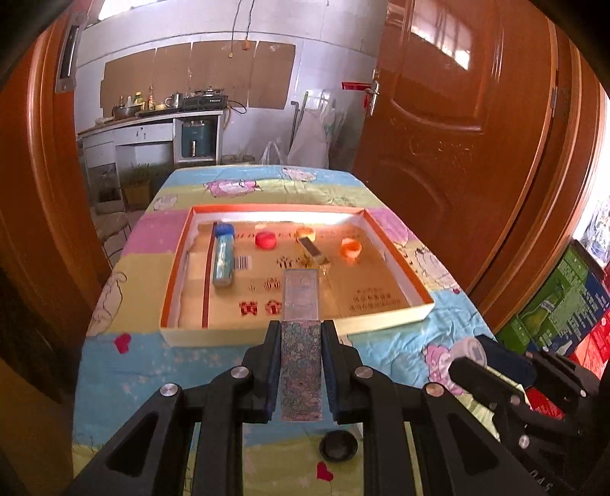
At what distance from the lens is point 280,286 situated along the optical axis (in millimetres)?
273

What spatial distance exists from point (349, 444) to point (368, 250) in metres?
0.277

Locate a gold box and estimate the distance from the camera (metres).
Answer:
(313, 250), 0.302 metres

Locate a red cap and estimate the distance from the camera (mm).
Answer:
(266, 240), 318 mm

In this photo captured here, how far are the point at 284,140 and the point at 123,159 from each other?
4.606 feet

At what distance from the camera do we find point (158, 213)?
1.186 feet

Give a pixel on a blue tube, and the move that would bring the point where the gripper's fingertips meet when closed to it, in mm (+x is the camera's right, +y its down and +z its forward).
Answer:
[223,260], offset (-95, -43, 141)

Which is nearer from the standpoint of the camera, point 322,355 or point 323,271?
point 322,355

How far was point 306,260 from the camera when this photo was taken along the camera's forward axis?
313 mm

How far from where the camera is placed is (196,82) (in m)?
1.361

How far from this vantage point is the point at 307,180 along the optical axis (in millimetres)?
574

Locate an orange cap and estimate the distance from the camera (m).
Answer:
[351, 249], 0.343 m

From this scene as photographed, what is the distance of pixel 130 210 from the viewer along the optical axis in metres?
1.487

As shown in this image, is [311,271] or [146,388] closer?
[311,271]

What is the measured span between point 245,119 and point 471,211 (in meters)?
1.880

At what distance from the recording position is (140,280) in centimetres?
24.3

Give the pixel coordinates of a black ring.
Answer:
(338, 445)

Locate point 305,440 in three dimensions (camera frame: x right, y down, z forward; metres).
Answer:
(0.002, 0.142, 0.153)

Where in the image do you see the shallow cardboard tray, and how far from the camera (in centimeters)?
(254, 289), 26.4 centimeters

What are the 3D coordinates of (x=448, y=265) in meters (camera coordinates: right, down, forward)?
(0.454, -0.003, 0.630)

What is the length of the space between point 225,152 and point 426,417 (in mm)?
2178

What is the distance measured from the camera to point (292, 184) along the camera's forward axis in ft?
1.747

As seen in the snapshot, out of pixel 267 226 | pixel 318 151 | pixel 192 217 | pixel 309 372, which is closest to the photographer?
pixel 309 372
